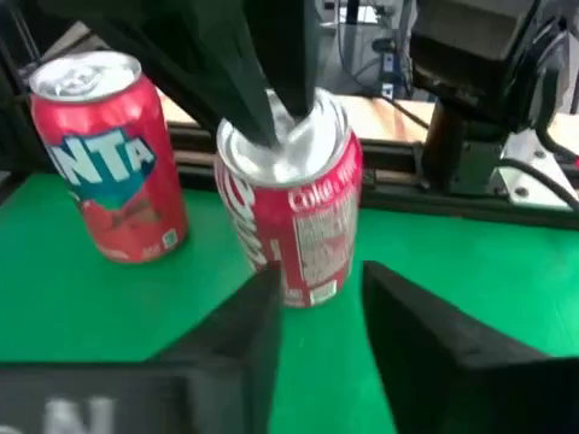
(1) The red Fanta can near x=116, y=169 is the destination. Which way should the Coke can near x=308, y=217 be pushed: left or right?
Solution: left
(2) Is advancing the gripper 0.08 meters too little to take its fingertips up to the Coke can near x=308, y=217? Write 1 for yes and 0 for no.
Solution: 0
